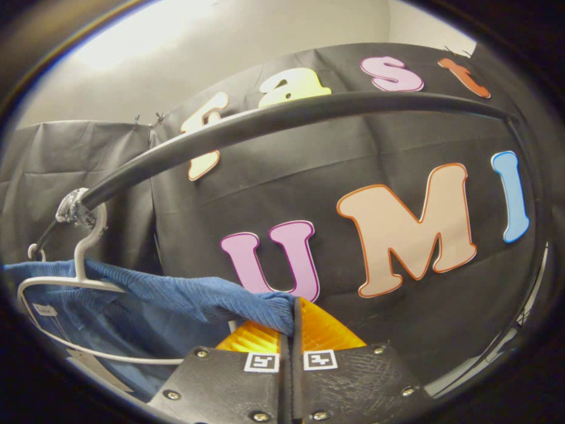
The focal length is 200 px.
Prompt: How far into the scene is point x=240, y=162, counting from the camera in centimetres?
Response: 55.4

Prompt: From the camera's viewpoint, is point x=326, y=218 closer in than point x=149, y=206?
Response: yes

Prompt: Would point x=336, y=196 be more than 60 cm from the camera in this shot?
Response: no

Prompt: Point x=244, y=180 and point x=401, y=172: which is further from the camera?
Response: point x=244, y=180

